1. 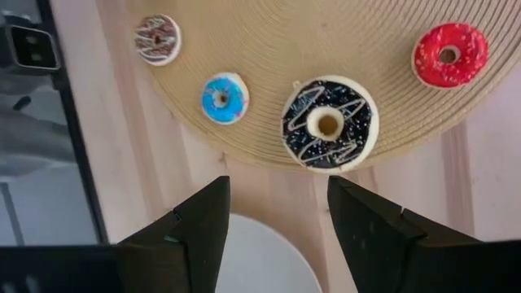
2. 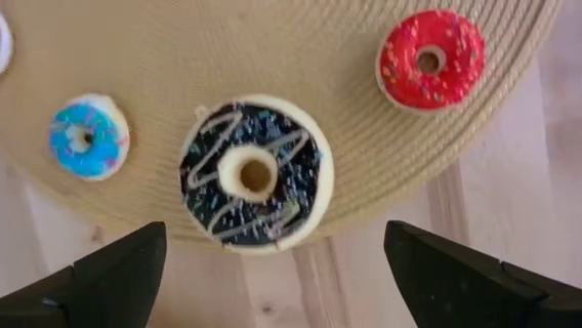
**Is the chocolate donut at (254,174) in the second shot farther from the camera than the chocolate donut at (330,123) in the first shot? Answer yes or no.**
No.

